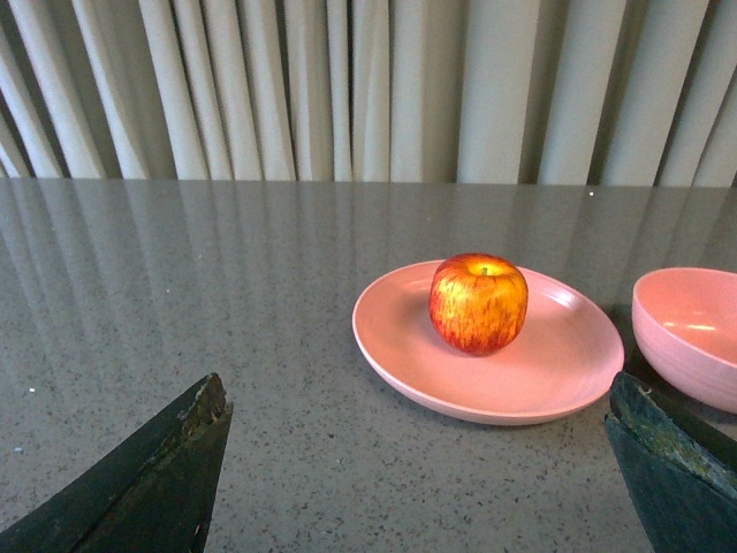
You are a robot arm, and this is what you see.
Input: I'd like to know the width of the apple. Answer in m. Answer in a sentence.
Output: The estimated width of the apple is 0.067 metres.
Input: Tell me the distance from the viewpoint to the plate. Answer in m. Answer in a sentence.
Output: The camera sees the plate at a depth of 0.317 metres.
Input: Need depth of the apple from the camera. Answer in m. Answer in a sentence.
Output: The camera is separated from the apple by 0.309 metres.
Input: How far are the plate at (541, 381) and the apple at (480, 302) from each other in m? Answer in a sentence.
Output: A string stretched from the plate to the apple would measure 0.071 metres.
